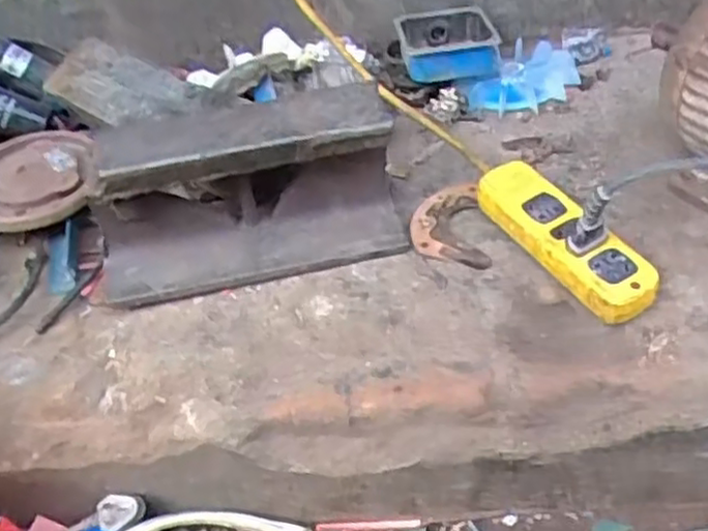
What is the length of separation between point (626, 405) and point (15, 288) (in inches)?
22.27

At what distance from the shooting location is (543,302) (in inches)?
25.29

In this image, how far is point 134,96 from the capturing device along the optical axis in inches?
31.96

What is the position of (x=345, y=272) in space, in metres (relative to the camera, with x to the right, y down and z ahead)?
(-0.008, 0.007, 0.702)

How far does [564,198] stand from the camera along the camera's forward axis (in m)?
0.67

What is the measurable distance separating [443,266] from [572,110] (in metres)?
0.28

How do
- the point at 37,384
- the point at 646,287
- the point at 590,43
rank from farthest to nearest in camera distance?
the point at 590,43
the point at 37,384
the point at 646,287

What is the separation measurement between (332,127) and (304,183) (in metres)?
0.08

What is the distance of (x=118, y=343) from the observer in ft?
2.21

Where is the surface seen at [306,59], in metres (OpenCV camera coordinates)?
(-0.057, -0.250, 0.909)

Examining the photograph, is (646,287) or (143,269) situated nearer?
(646,287)

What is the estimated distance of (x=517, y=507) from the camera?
0.67 metres

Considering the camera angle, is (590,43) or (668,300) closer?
(668,300)

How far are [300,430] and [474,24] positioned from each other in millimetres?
558

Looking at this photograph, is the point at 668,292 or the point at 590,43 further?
the point at 590,43

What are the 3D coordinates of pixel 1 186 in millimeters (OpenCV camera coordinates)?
(-361, -81, 782)

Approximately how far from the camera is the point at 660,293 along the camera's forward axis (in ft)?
2.03

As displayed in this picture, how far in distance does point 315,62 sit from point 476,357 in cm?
45.0

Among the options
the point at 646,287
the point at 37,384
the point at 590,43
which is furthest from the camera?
the point at 590,43

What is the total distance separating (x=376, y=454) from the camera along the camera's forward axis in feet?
2.05

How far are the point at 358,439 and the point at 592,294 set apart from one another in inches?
8.95

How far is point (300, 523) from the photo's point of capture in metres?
0.69

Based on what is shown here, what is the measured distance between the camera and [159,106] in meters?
0.80
